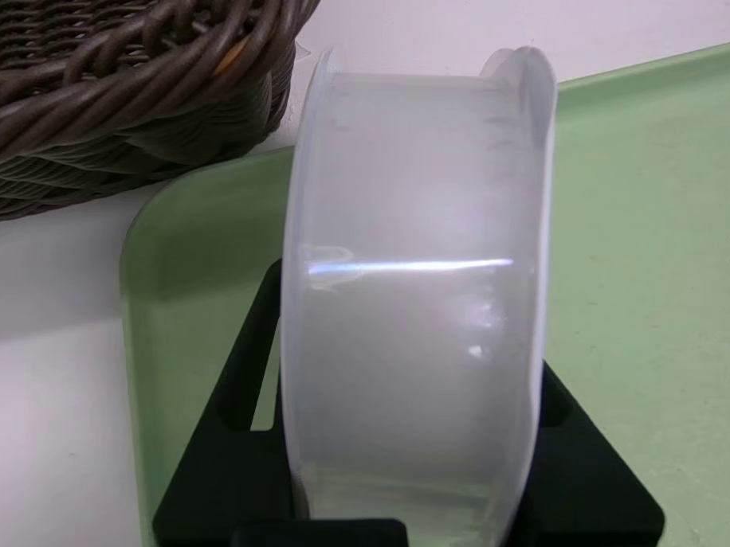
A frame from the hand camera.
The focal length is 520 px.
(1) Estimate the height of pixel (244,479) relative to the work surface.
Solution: approximately 98mm
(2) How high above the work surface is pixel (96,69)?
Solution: approximately 99mm
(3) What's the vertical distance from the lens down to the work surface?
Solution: approximately 172mm
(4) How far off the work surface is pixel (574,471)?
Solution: approximately 91mm
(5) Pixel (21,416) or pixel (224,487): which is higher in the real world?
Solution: pixel (224,487)
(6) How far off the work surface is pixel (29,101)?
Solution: approximately 100mm
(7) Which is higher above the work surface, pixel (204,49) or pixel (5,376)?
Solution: pixel (204,49)
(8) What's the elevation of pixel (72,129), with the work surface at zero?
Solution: approximately 97mm
